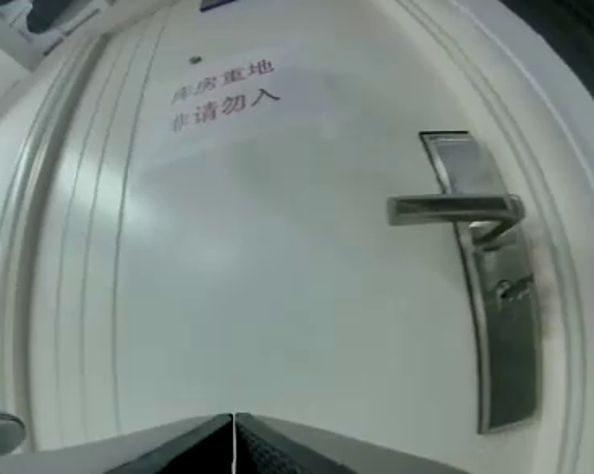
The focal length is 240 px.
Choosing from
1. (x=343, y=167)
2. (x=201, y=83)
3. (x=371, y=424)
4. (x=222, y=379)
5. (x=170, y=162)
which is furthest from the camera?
(x=201, y=83)

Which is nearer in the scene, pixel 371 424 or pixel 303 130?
pixel 371 424

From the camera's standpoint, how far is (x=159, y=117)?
38.8 cm

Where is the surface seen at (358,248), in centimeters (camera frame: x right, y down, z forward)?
(6.3, 1.1, 25.9)

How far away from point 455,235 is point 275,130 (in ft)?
0.805

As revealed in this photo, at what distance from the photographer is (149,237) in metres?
0.300

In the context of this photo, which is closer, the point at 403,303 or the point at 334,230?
the point at 403,303

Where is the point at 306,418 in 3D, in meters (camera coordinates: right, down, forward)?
(0.018, 0.173, 0.200)

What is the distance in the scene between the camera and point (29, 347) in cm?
26.5

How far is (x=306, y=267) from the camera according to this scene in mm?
257

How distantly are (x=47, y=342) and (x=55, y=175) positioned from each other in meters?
0.398

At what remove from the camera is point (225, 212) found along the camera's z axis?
294 millimetres

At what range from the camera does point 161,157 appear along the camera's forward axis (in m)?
0.349

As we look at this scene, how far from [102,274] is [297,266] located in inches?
11.51

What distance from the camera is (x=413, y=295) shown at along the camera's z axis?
23.5cm

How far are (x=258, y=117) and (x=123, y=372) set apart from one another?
40.2 cm

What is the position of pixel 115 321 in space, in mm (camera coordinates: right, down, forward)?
(-248, 108, 262)

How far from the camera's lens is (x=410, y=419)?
190 millimetres

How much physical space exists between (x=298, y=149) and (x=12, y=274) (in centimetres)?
61.0

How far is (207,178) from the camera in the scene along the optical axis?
0.317 metres

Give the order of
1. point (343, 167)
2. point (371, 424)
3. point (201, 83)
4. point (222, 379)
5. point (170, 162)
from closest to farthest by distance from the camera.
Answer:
point (371, 424) < point (222, 379) < point (343, 167) < point (170, 162) < point (201, 83)

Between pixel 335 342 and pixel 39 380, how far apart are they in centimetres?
53.0
